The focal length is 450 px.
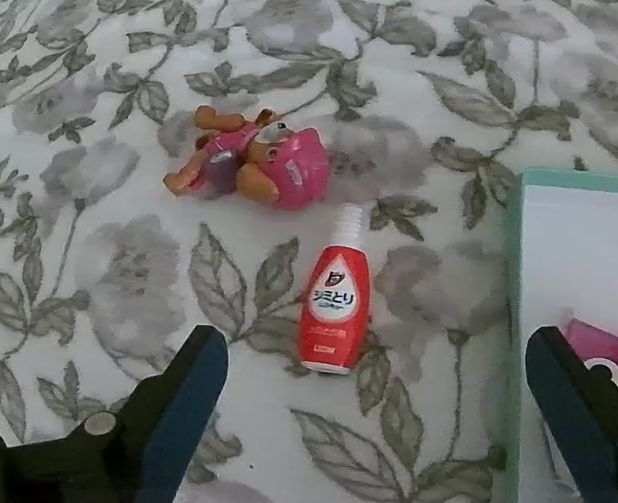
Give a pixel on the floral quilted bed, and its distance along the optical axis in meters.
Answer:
[82,223], 0.229 meters

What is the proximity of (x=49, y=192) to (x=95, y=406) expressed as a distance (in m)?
0.127

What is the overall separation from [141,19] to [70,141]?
10.6 centimetres

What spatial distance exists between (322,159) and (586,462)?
0.159 metres

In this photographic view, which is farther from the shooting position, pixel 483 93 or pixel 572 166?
pixel 483 93

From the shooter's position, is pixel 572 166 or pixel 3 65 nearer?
pixel 572 166

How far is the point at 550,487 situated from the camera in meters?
0.158

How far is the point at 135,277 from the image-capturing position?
215 millimetres

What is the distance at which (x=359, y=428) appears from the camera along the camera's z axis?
7.17 inches

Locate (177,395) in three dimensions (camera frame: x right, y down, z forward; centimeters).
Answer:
(-2.7, 2.9, 8.7)

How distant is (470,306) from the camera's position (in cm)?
19.3

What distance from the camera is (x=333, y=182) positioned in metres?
0.221

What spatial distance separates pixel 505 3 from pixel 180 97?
0.223 m

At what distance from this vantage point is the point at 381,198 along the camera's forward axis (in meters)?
0.215

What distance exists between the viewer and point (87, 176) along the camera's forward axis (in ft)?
0.785

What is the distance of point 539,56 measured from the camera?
22.6 cm

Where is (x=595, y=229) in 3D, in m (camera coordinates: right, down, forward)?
(0.141, -0.009, 0.192)

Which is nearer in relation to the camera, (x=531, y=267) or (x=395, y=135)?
(x=531, y=267)
